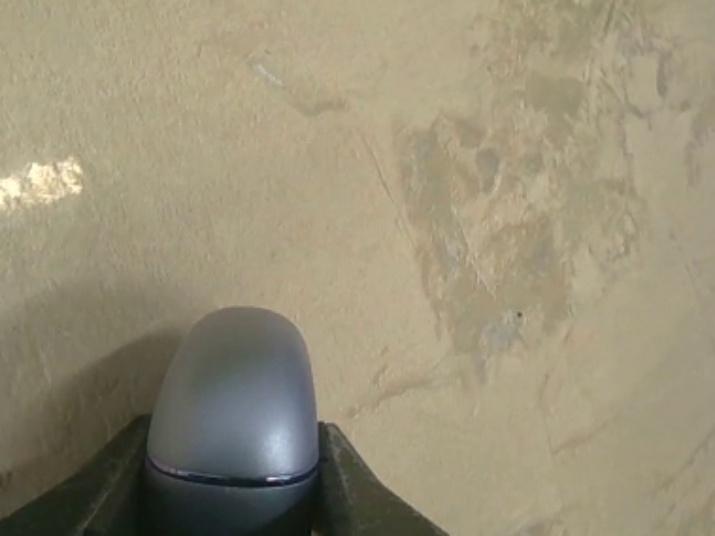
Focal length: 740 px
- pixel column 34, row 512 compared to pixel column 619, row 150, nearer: Pixel column 34, row 512.
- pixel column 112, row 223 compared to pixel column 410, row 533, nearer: Pixel column 410, row 533.
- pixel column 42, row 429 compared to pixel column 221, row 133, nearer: Pixel column 42, row 429.
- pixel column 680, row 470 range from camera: 0.317 metres.
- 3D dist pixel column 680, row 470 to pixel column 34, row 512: 0.294 metres.
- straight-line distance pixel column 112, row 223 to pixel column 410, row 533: 0.096 metres.
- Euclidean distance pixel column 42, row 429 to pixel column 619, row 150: 0.250 metres.
